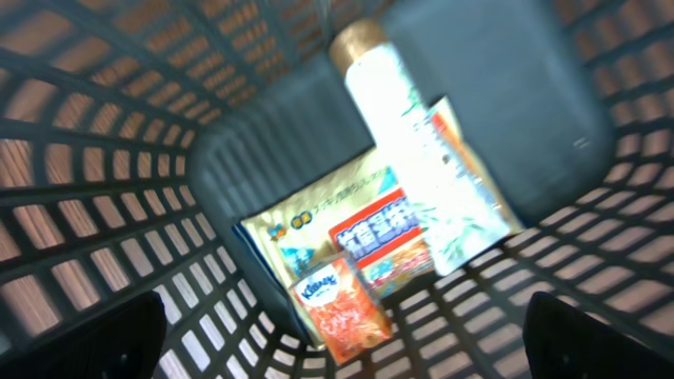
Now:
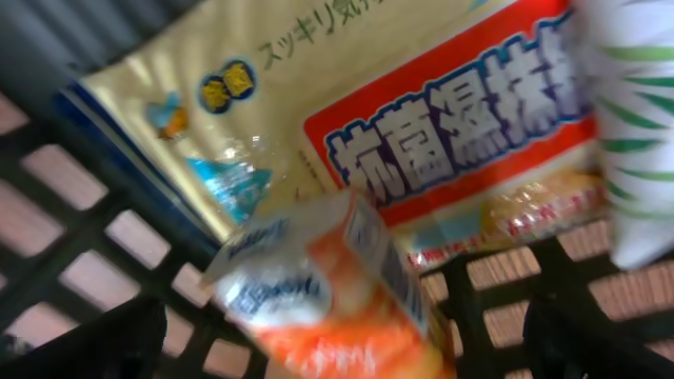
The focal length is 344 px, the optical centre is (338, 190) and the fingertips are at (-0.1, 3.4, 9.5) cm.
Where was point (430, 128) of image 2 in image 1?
[369, 230]
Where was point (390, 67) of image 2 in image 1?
[355, 211]
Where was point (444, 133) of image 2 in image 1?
[375, 231]
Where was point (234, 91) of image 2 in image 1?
[304, 221]
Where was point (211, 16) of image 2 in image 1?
[295, 199]
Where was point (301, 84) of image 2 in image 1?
[327, 218]
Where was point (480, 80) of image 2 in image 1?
[383, 215]
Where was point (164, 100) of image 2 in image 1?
[275, 226]
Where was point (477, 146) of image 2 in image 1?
[386, 236]
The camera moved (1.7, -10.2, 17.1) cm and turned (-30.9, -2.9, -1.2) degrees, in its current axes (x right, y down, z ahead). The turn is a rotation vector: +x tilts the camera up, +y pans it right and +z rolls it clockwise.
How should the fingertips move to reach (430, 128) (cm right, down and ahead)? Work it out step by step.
Match in image 1: (369, 230)
Lens distortion: small
Corrected for the turn = (369, 230) rotated by (30.9, 2.9, 1.2) degrees = (392, 35)
Parallax in y = 35 - 128 = -93 px
Pixels from centre = 35 - 190 = -155 px
Depth = (focal length * move down - pixels from centre * move ahead) / parallax = (344 * (-10.2) - (-155) * 17.1) / (-93) = (-3508.8 - (-2650.5)) / (-93) = -858.3 / (-93) = 9.2 cm
Right of the camera = (x - centre x) * depth / focal length = (430 - 338) * 9.2 / 344 = 2.5 cm
Down from the camera = (y - centre y) * depth / focal length = (128 - 190) * 9.2 / 344 = -1.7 cm
From the fingertips = (right, down, depth) - fingertips = (2.5, -1.7, 9.2) - (-0.1, 3.4, 9.5) = (2.6, -5.1, -0.3) cm
Between the fingers? no
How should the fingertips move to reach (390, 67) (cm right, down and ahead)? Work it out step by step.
Match in image 1: (355, 211)
Lens distortion: small
Corrected for the turn = (355, 211) rotated by (30.9, 2.9, 1.2) degrees = (378, 12)
Parallax in y = 12 - 67 = -55 px
Pixels from centre = 12 - 190 = -178 px
Depth = (focal length * move down - pixels from centre * move ahead) / parallax = (344 * (-10.2) - (-178) * 17.1) / (-55) = (-3508.8 - (-3043.8)) / (-55) = -465 / (-55) = 8.5 cm
Right of the camera = (x - centre x) * depth / focal length = (390 - 338) * 8.5 / 344 = 1.3 cm
Down from the camera = (y - centre y) * depth / focal length = (67 - 190) * 8.5 / 344 = -3.0 cm
From the fingertips = (right, down, depth) - fingertips = (1.3, -3.0, 8.5) - (-0.1, 3.4, 9.5) = (1.4, -6.4, -1.0) cm
Between the fingers? no
